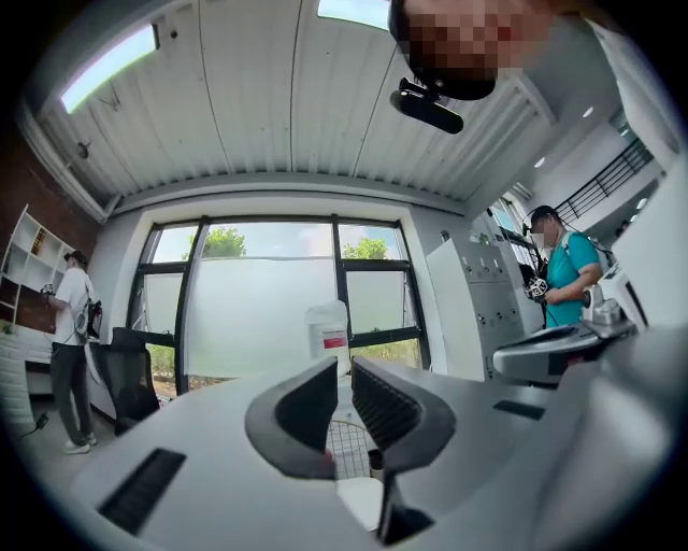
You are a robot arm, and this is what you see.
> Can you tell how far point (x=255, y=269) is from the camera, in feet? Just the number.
5.4
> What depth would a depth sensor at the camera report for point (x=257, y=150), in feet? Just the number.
4.3
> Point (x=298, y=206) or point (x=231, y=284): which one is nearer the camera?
point (x=231, y=284)
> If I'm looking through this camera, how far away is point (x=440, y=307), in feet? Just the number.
4.8
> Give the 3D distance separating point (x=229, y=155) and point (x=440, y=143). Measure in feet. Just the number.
7.6
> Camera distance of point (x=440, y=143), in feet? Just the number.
4.5
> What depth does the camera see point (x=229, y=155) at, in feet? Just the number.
4.2
